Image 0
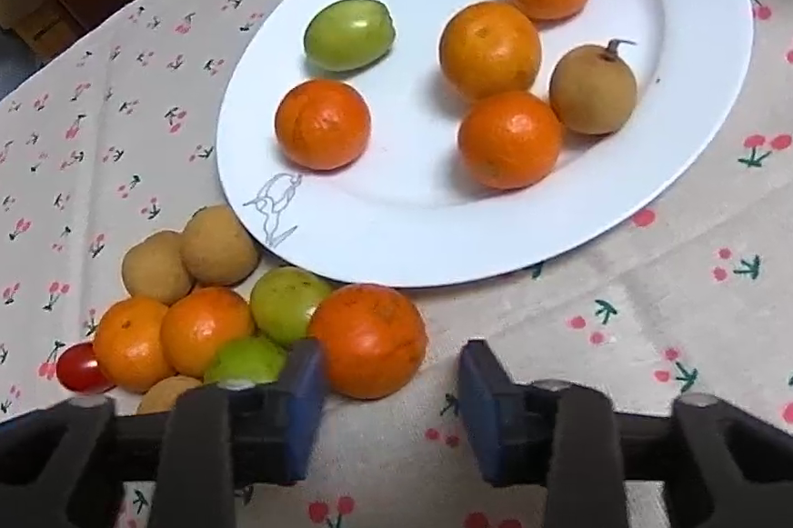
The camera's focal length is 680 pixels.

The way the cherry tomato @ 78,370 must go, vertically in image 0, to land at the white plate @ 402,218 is up.
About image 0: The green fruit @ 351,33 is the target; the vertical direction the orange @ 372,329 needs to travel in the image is up.
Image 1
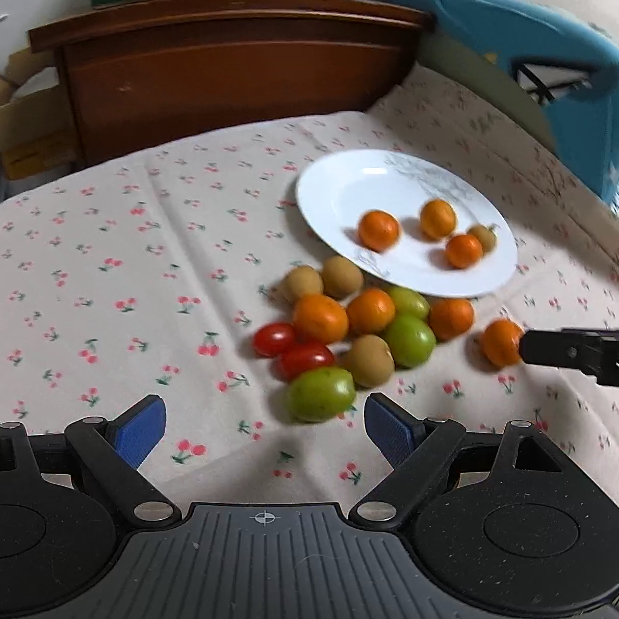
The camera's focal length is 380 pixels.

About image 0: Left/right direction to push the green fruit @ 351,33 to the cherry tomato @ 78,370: left.
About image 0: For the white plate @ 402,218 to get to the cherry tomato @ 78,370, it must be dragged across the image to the left.
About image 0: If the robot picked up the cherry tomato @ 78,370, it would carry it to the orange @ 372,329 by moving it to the right in the frame.
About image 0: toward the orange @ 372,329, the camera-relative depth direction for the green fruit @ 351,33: closer
